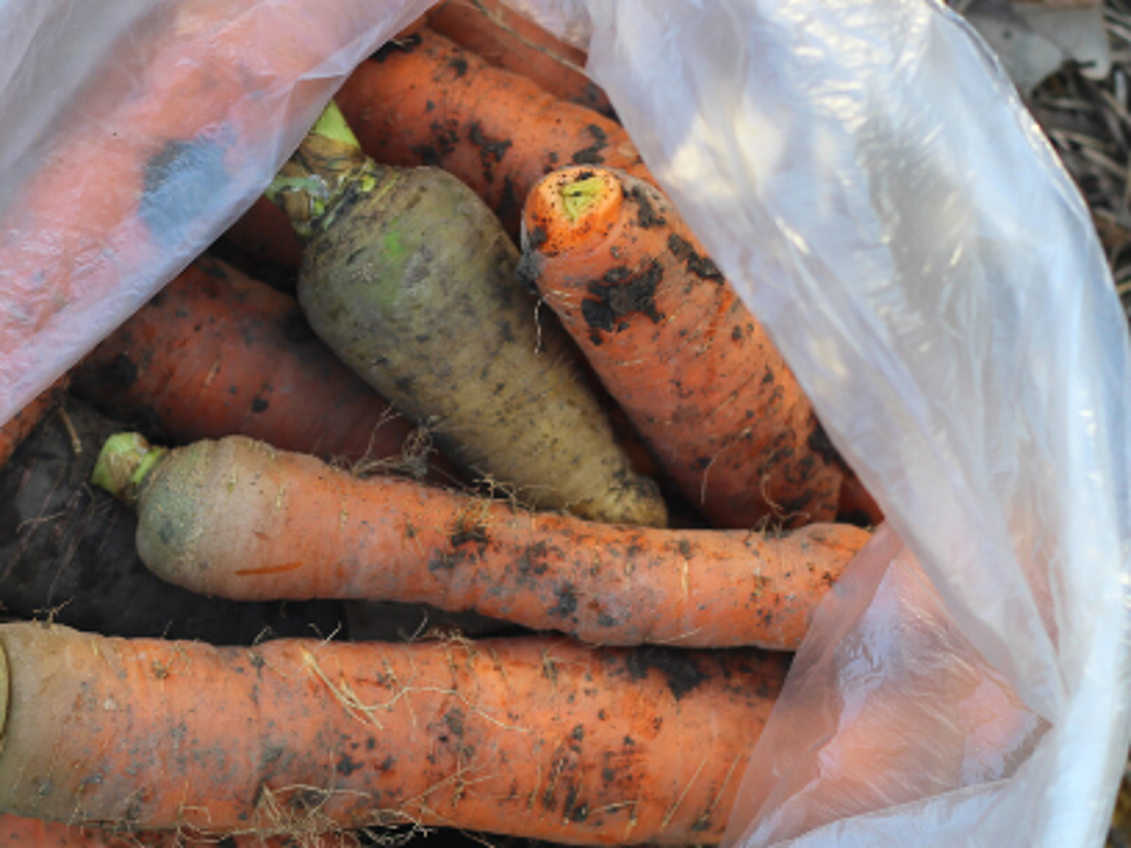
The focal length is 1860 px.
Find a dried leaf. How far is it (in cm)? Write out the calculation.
Position in the image: (1043, 37)
Edge pixels: (971, 26), (1110, 45)
Size in pixels = √((1110 - 971)² + (45 - 26)²) = 140 px
True size ≈ 3.4 cm
Depth = focal length · true size / size in pixels = 1860 · 3.4 / 140 = 45.2 cm
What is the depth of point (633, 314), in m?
0.369
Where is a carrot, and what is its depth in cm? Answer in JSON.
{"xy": [347, 732], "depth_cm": 38.0}
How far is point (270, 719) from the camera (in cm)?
37.6
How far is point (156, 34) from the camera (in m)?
0.364
